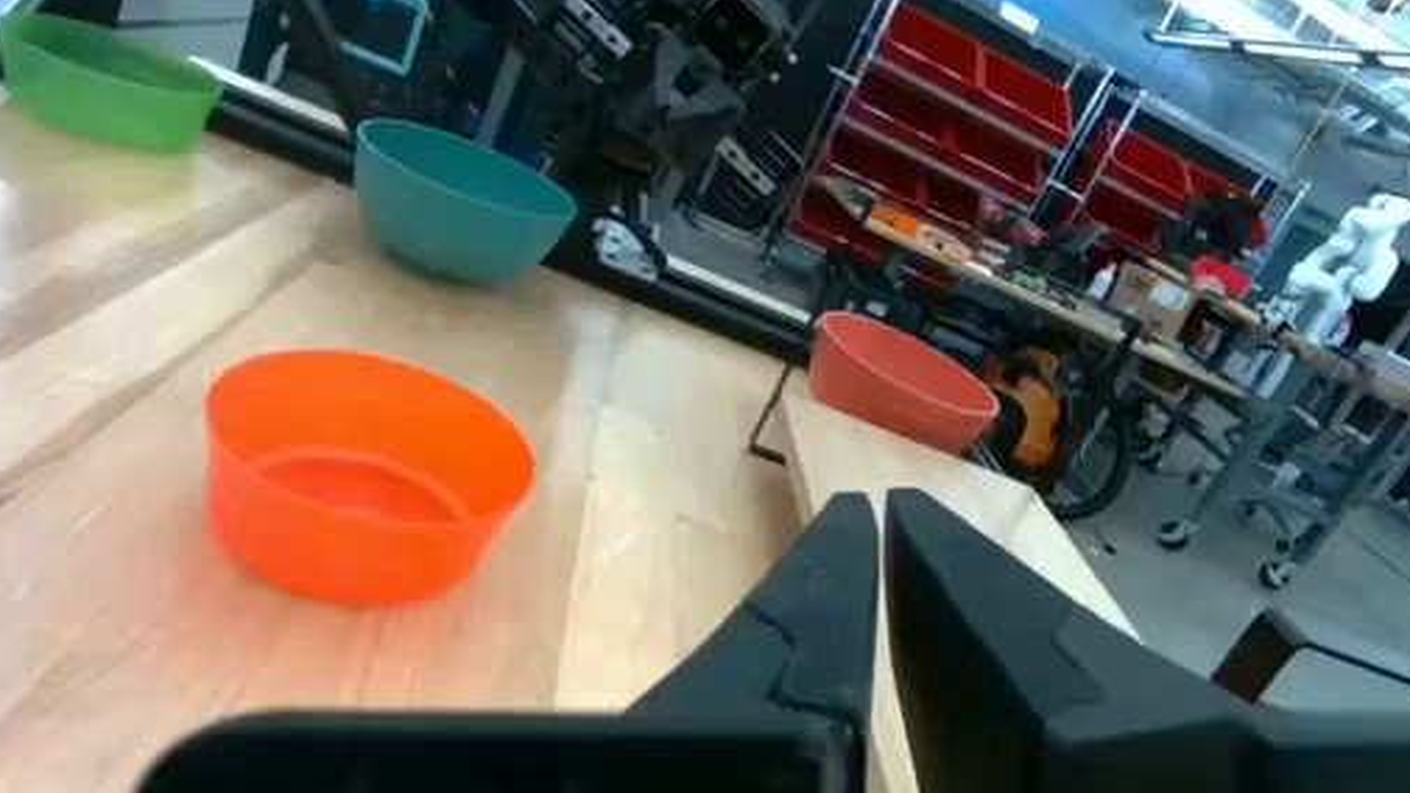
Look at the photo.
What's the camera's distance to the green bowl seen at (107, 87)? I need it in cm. About 54.8 cm.
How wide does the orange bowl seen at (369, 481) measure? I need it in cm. About 11.3 cm.
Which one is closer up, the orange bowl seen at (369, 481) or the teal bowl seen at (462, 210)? The orange bowl.
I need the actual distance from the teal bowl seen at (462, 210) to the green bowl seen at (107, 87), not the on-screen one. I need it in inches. About 9.0 in.
